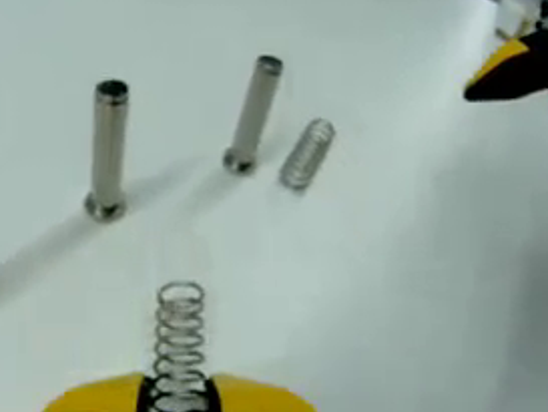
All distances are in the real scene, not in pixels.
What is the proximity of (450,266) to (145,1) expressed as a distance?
0.316 m

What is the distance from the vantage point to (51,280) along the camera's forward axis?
0.438ft

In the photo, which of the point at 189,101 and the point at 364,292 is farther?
the point at 189,101

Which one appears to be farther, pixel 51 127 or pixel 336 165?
pixel 336 165

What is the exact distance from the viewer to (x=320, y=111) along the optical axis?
0.895ft

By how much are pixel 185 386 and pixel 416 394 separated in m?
0.090

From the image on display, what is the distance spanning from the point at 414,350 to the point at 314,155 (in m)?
0.107

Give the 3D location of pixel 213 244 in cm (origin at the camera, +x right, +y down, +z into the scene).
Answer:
(-2.4, 1.5, 17.0)

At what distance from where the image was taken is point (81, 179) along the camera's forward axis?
170 millimetres

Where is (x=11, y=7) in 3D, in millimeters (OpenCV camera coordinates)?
(-203, -161, 266)

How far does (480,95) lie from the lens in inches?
8.16

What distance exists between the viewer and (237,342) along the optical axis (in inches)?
5.66

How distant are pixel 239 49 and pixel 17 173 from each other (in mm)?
199

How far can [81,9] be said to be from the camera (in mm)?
290

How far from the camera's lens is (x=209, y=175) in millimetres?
197

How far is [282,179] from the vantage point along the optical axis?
0.685ft

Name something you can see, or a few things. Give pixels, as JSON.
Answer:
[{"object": "coiled wire spring", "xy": [179, 336]}]
